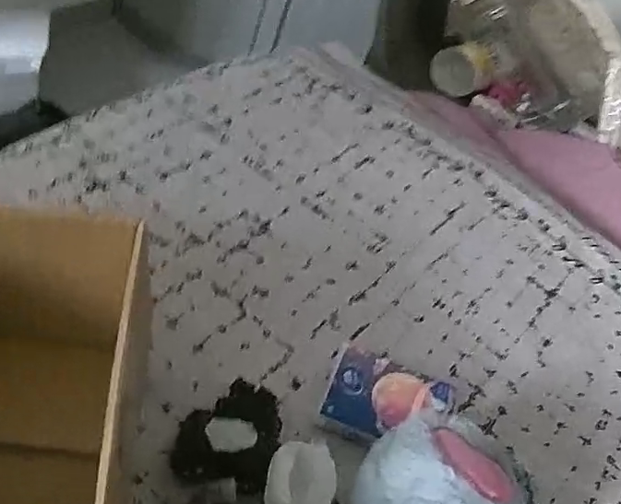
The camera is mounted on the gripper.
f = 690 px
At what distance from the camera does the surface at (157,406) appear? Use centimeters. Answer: 35.5 centimeters or so.
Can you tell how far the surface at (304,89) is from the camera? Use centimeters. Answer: 61.4 centimeters, roughly.
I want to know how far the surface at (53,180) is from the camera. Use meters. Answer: The camera is 0.449 meters from the surface at (53,180).
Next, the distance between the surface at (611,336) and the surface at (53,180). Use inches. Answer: Looks like 16.8 inches.
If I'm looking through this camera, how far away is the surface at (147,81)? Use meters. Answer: The camera is 1.457 meters from the surface at (147,81).
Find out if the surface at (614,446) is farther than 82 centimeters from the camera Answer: no
